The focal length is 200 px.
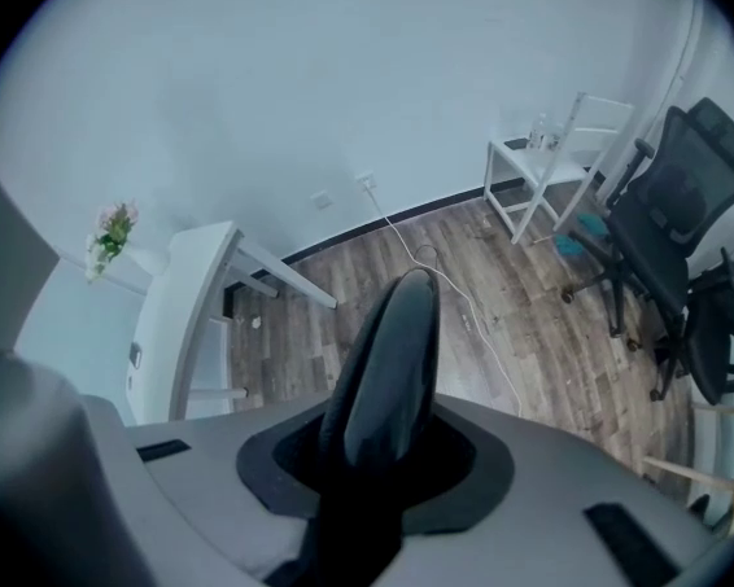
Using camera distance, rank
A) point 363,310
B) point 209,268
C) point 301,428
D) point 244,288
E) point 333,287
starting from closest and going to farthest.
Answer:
point 301,428 < point 209,268 < point 363,310 < point 333,287 < point 244,288

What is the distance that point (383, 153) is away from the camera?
0.810 meters

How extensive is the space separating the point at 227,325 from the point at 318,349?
90.2 cm

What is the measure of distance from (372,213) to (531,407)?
1378 millimetres

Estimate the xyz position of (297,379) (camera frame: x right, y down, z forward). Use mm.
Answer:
(-424, 516, 1105)

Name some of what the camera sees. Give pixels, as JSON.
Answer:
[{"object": "chair", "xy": [651, 242]}]

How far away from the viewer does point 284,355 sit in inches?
46.71

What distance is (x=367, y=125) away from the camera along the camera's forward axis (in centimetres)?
67.4

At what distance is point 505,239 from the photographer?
98.4 centimetres

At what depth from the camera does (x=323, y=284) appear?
4.160ft

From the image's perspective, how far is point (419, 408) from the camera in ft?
0.219

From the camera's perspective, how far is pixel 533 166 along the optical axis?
2.012ft

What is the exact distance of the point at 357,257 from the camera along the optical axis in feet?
4.117

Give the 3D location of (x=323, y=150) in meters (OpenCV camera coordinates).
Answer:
(-0.202, -0.633, 0.750)

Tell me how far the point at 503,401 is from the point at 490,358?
222mm

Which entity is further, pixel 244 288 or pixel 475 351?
pixel 244 288

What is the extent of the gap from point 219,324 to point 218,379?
42.3cm

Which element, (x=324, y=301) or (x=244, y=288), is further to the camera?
(x=244, y=288)
